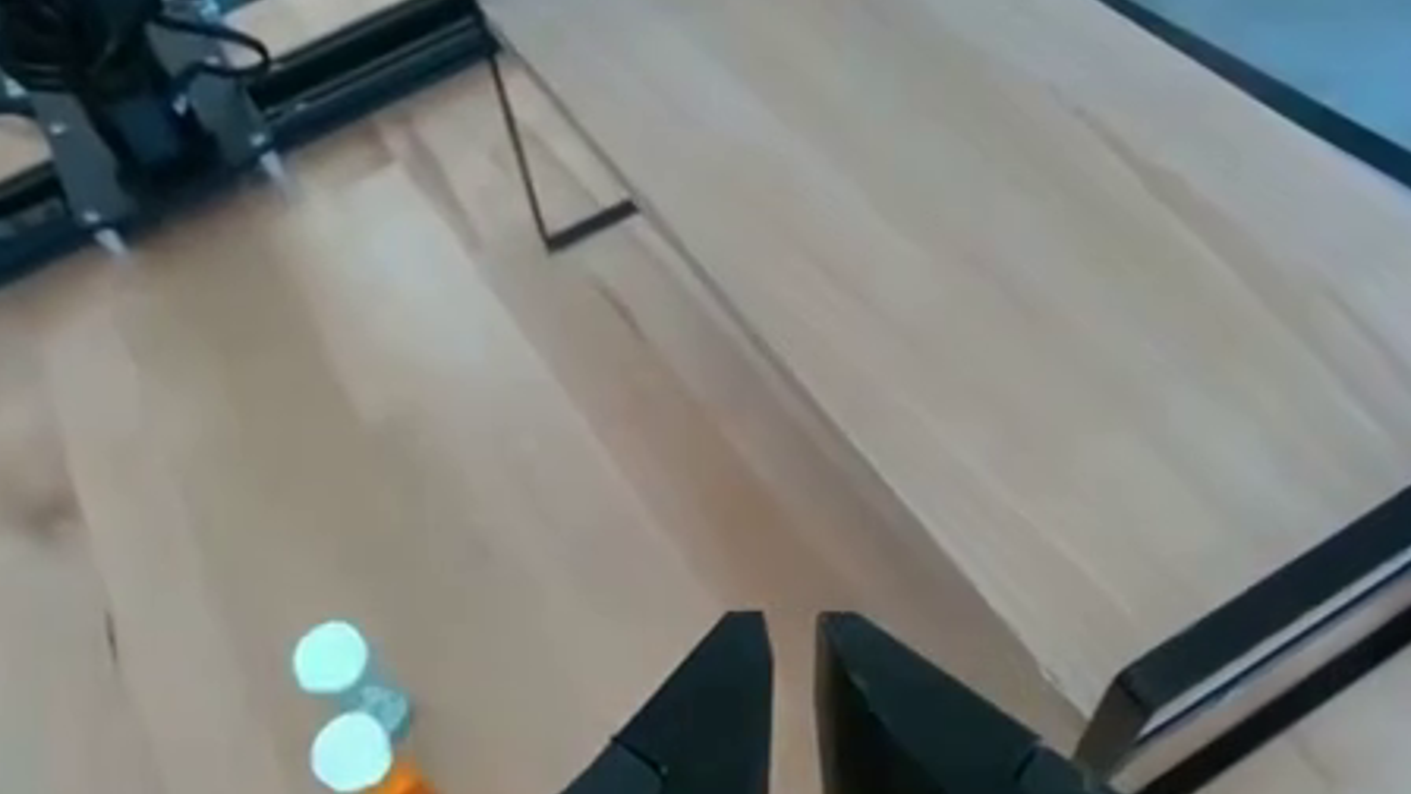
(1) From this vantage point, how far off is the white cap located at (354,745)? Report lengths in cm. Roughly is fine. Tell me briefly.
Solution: Seen from the camera, the white cap located at (354,745) lies at a depth of 35cm.
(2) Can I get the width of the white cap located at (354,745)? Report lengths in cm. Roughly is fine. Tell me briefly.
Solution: The real-world width of the white cap located at (354,745) is close to 3cm.
